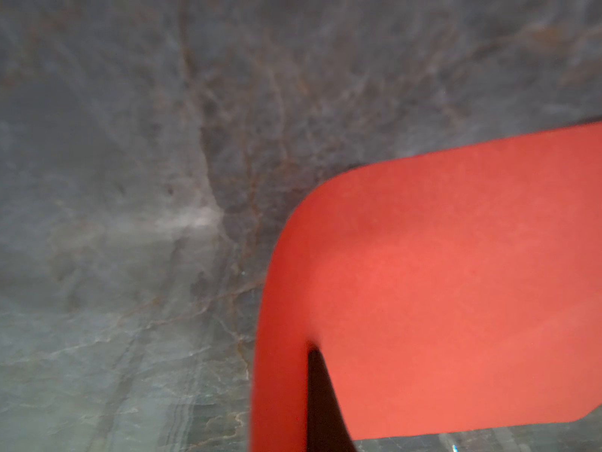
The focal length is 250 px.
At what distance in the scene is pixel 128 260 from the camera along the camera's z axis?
2.69 inches

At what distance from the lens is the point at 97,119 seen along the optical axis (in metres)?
0.047

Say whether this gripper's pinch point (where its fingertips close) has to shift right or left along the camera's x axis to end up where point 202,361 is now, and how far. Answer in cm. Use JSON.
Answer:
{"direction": "left", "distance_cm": 4.0}

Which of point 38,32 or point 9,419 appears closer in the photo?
point 38,32

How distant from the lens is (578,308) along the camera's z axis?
0.085 m

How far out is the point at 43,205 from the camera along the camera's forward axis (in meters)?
0.058

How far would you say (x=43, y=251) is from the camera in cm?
6.6

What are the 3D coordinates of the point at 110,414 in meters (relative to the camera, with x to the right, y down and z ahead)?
(-0.100, 0.092, 0.134)

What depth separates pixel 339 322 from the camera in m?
0.084

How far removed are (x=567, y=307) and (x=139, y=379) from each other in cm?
16.5

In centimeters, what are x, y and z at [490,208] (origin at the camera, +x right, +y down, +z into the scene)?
(4.6, -0.4, 6.0)

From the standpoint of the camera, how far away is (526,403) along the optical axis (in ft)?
0.420

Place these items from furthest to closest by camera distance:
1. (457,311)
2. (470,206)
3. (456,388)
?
1. (456,388)
2. (457,311)
3. (470,206)

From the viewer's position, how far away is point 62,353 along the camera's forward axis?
3.79 inches

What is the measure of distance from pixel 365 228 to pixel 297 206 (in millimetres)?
18

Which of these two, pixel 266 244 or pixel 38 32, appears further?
pixel 266 244

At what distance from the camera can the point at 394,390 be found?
4.41 inches

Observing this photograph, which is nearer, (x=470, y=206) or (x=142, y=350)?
(x=470, y=206)

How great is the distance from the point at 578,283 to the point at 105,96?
0.427ft

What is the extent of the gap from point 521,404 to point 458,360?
68 millimetres

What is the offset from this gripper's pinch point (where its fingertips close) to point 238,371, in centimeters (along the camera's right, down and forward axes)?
(-2.8, 0.8, 1.2)

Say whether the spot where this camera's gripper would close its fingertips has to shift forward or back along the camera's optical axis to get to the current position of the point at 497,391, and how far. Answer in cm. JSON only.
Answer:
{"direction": "forward", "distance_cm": 2.3}

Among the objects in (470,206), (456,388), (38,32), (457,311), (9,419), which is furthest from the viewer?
(9,419)

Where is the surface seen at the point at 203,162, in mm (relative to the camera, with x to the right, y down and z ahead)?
(-20, -12, 52)

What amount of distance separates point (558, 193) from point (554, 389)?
0.120 m

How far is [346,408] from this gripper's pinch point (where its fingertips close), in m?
0.043

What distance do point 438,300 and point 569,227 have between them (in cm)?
3.7
